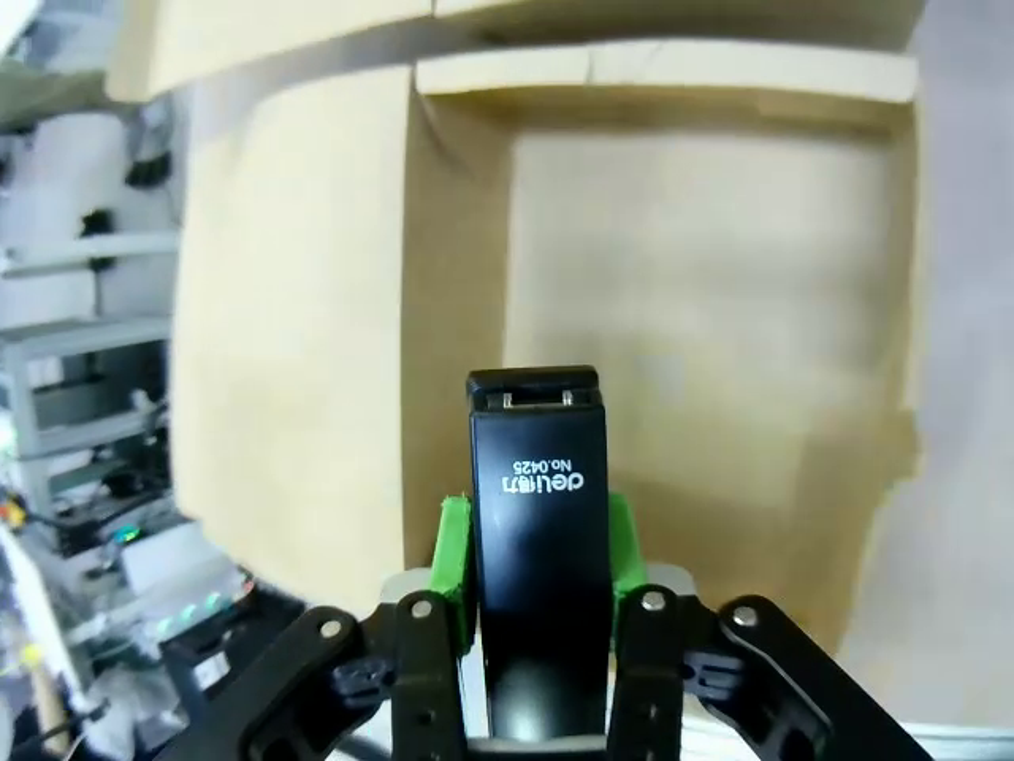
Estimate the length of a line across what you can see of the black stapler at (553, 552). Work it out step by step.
Physical size ≈ 2.7 cm
Edge pixels: (475, 555), (609, 550)
Size in pixels = √((609 − 475)² + (555 − 550)²) = 134 px
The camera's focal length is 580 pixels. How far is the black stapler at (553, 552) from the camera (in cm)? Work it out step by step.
Distance from the camera = focal length × physical size ÷ size in pixels = 580 × 2.7 ÷ 134 = 11.7 cm
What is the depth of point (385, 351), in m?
0.223
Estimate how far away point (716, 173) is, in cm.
23.1
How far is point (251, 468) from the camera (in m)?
0.279
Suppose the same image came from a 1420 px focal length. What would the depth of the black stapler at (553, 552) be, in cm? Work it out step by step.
Distance from the camera = focal length × physical size ÷ size in pixels = 1420 × 2.7 ÷ 134 = 28.6 cm
